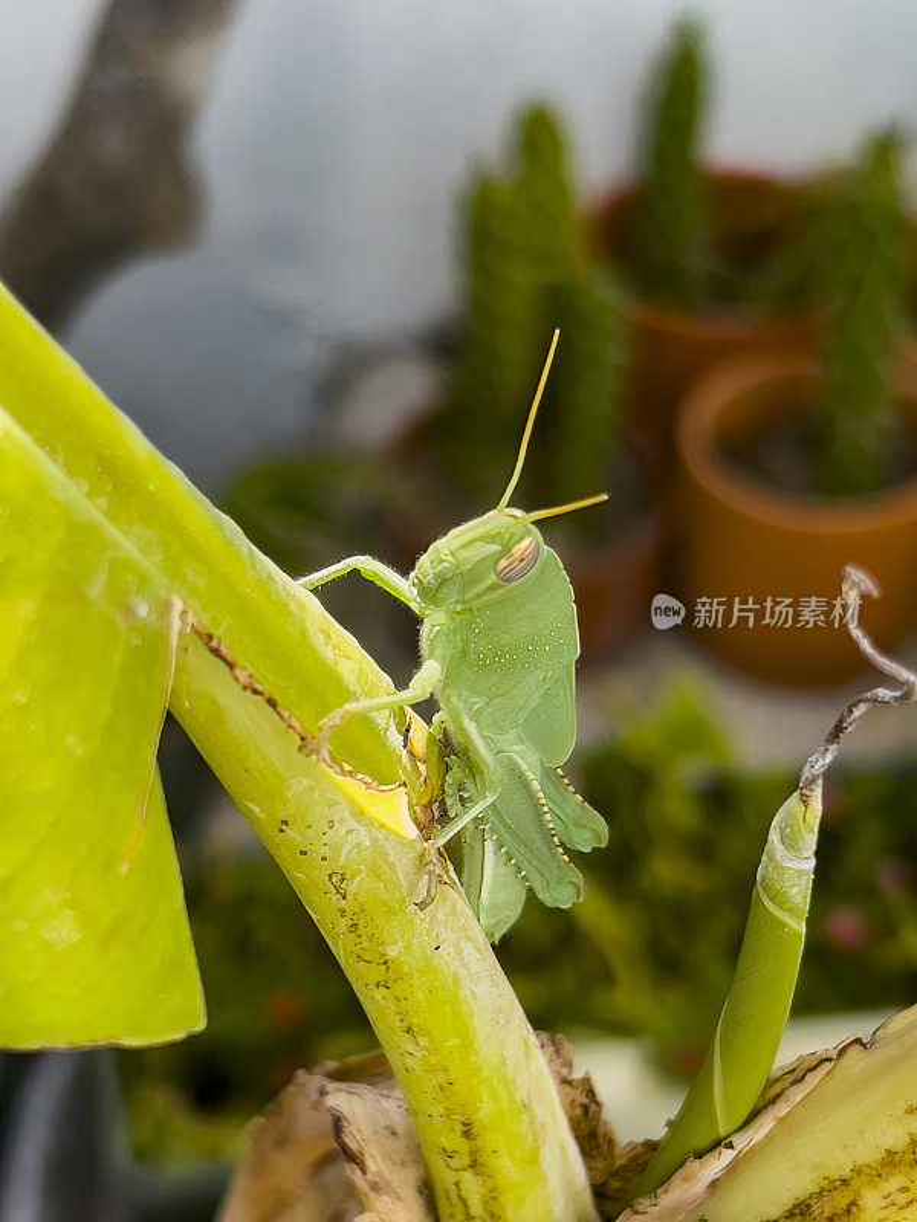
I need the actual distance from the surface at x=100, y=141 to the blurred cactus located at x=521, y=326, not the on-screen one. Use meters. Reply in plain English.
It's about 0.161 m.

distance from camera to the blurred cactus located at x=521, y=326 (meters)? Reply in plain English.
Roughly 0.693 m from the viewpoint.

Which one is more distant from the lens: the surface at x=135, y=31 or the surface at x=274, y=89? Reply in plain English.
The surface at x=274, y=89 is further away.

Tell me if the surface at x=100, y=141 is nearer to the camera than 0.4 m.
nope

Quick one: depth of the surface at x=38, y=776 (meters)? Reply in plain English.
Looks like 0.268 m.

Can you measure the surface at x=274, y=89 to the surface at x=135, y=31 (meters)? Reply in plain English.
Around 0.180 m.

